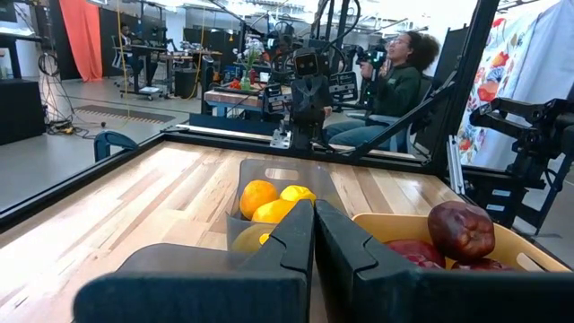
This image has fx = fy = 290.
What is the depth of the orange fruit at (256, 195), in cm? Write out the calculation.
True size ≈ 6.0 cm
Endpoints: (240, 208), (271, 184)
Size in the image = √((271 − 240)² + (208 − 184)²) = 39 px
Distance from the camera = focal length × true size / size in the image = 290 × 6.0 / 39 = 44.6 cm
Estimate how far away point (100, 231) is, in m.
0.385
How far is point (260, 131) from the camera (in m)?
1.763
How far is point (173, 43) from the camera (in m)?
4.893
